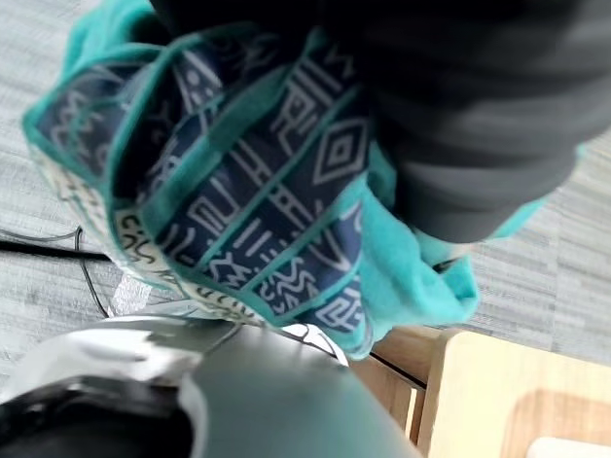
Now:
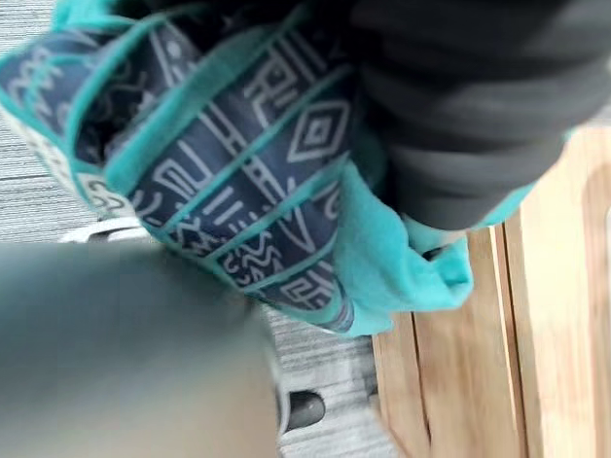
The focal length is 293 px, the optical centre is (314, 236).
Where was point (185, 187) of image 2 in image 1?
moved
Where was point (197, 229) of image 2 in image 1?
moved
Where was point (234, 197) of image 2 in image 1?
moved
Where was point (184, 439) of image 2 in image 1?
out of view
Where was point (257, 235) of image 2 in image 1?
moved
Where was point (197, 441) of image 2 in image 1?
out of view
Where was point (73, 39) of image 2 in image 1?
moved
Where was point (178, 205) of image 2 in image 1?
moved
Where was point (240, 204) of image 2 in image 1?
moved
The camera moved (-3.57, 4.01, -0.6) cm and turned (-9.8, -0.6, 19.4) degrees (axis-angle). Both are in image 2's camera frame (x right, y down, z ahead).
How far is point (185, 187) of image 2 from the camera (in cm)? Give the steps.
Match in image 1: it moved, so can't triangulate
Estimated depth ≈ 6.3 cm
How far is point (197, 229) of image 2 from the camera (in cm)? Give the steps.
Match in image 1: it moved, so can't triangulate
Estimated depth ≈ 6.7 cm
